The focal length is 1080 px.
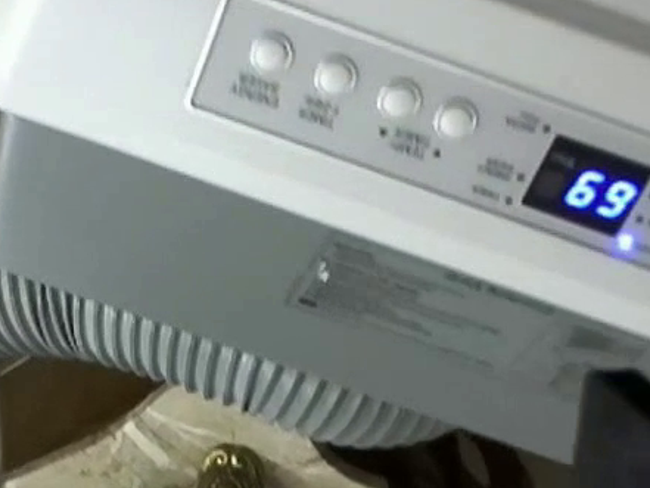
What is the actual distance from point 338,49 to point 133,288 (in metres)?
0.178

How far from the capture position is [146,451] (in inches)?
35.00

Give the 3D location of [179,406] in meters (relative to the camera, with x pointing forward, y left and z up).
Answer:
(0.860, 0.116, -0.130)

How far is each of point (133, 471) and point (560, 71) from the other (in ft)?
1.952

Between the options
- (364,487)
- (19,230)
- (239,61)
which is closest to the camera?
(239,61)

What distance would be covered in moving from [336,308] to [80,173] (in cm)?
13.8

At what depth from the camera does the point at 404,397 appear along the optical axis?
1.846ft

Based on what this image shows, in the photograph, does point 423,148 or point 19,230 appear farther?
point 19,230

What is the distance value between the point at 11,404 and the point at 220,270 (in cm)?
57.4

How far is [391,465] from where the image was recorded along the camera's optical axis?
96.9 cm

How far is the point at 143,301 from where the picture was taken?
53.7cm

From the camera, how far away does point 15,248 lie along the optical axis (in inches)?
20.42

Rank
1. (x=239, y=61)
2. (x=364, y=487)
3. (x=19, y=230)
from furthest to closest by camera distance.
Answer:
(x=364, y=487), (x=19, y=230), (x=239, y=61)

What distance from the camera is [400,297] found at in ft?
1.656

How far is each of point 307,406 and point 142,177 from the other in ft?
0.836

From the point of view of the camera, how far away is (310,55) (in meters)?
0.418

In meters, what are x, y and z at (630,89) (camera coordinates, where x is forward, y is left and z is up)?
(0.429, -0.108, 0.056)

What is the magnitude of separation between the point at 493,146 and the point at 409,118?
0.108 feet

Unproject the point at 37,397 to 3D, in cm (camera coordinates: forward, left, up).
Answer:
(98.6, 26.8, -14.5)

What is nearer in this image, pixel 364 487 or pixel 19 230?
pixel 19 230

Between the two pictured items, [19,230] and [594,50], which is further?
[19,230]

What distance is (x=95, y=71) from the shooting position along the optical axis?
41.3 centimetres

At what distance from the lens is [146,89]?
1.369 ft
